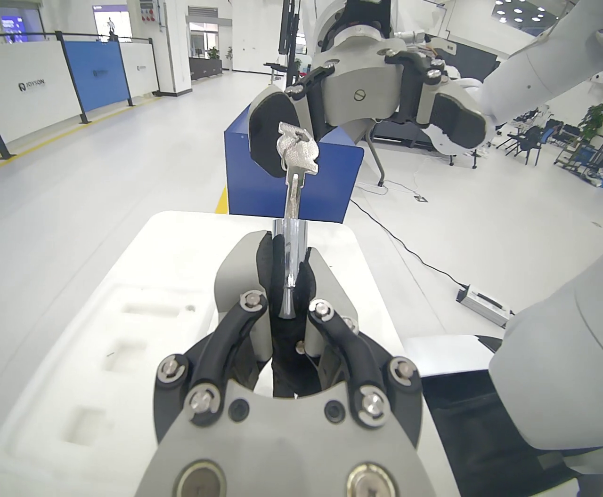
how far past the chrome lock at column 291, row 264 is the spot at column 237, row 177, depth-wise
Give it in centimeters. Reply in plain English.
Roughly 58.5 cm farther from the camera.

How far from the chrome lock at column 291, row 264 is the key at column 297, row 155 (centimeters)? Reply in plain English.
I'd say 5.8 cm.

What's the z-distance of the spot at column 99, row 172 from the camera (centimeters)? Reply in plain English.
Estimated at 202.0 cm.

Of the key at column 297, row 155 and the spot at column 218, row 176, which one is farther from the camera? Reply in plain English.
The spot at column 218, row 176 is further away.

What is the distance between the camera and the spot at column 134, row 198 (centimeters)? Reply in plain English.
Estimated at 175.9 cm.

